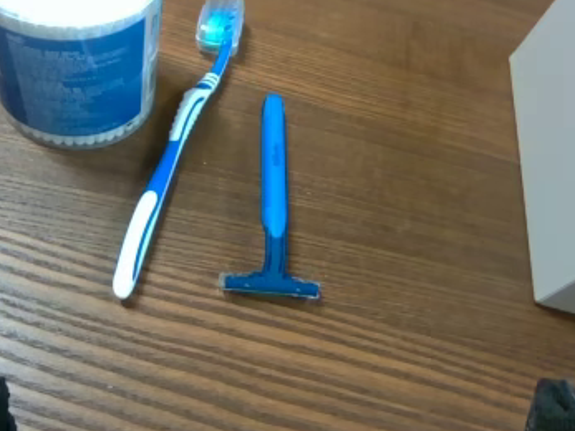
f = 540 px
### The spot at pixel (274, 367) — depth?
22.0 cm

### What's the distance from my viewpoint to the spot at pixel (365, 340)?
23.6 cm

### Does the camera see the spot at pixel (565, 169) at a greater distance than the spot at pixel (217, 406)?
yes

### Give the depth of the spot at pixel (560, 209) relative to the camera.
26.5 cm

